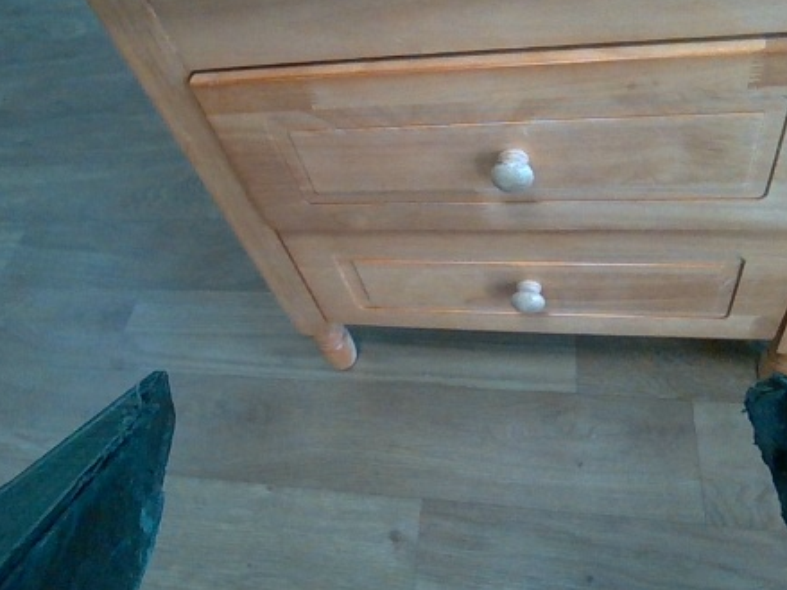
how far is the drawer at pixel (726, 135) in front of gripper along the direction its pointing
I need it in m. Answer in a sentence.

Counting only the direction the gripper points, the drawer at pixel (726, 135) is ahead of the jaw tips by 0.288 metres.

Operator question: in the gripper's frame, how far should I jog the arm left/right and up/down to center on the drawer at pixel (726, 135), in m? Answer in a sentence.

To center the drawer at pixel (726, 135) on the tool axis, the gripper moves 0.174 metres to the right and 0.080 metres down.

